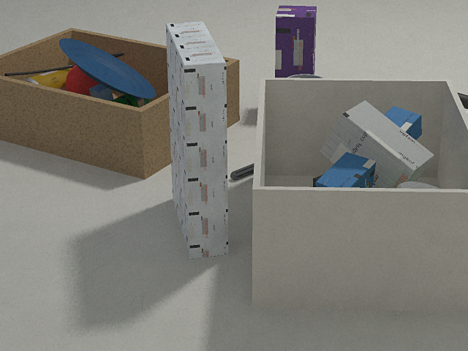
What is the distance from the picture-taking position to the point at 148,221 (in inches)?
56.96

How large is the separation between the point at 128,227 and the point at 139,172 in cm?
17.0

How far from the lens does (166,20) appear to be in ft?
7.90

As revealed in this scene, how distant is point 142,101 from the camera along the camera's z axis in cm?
172.5

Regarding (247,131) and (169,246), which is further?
(247,131)

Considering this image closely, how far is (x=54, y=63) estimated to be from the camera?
190.6cm

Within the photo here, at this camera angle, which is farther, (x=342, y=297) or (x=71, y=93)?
(x=71, y=93)

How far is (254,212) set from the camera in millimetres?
1172

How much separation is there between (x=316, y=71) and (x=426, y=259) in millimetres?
929

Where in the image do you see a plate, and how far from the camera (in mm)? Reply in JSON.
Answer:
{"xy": [107, 69], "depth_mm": 1747}

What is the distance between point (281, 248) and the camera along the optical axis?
119.2 cm

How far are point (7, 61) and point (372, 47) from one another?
850mm

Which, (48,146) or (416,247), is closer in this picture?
(416,247)

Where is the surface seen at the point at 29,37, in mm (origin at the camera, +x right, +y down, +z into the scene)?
(-489, -330, 2289)

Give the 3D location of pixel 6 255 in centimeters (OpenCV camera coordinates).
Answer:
(-32.2, 11.3, 135.7)

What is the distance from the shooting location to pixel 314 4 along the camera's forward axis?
254.1cm

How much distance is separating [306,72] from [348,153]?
0.46 m

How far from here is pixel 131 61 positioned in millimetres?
1877
